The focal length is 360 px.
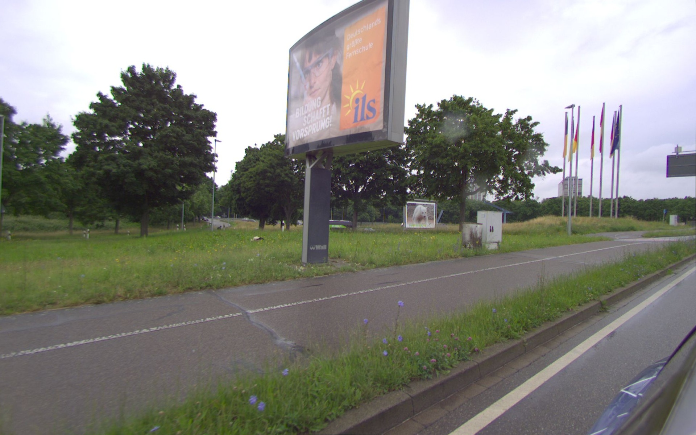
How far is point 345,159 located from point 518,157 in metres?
16.3

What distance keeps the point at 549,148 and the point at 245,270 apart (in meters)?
32.5

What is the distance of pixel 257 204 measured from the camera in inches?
1998

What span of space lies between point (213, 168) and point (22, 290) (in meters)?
29.8

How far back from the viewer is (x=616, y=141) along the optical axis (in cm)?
6096

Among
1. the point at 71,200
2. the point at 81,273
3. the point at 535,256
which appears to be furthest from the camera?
the point at 71,200

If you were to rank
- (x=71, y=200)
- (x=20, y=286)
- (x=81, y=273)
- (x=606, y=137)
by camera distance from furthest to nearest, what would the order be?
(x=606, y=137) > (x=71, y=200) > (x=81, y=273) > (x=20, y=286)

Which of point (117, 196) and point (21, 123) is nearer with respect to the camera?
point (117, 196)

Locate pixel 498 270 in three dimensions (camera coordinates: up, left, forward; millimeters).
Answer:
(-1323, -3711, 8623)

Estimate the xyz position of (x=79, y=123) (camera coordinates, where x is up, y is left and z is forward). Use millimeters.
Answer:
(6911, 21100, 28819)

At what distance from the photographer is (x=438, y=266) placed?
8747 millimetres

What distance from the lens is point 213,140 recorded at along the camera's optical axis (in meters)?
34.6

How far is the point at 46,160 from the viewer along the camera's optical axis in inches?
1487

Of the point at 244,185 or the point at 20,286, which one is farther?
the point at 244,185

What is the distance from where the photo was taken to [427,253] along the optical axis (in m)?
10.3

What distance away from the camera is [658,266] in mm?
9873

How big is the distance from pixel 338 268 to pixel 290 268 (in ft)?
3.85

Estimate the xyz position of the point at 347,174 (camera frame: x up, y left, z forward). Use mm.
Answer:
(3615, -393, 34668)

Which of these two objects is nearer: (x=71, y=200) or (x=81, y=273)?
(x=81, y=273)

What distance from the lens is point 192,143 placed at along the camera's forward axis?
2987 cm

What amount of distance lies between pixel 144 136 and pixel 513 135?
3382cm

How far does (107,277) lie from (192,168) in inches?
1011

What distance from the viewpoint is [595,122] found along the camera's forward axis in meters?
67.0
